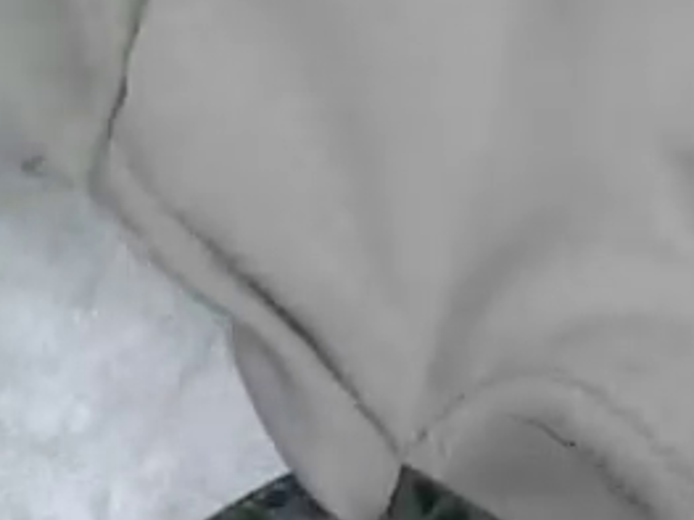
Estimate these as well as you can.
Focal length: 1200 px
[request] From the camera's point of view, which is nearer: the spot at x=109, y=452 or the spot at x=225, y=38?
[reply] The spot at x=225, y=38
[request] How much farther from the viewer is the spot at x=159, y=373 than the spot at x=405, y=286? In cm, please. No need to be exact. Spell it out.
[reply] Three centimetres
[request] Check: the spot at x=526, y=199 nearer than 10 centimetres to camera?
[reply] No
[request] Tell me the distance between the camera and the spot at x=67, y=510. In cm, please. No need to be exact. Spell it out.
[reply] Twenty-one centimetres
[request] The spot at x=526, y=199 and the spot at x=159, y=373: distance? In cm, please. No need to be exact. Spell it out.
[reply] Seven centimetres
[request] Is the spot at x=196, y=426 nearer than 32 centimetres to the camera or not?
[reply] Yes
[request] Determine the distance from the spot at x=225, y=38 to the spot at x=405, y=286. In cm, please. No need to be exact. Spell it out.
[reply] Four centimetres
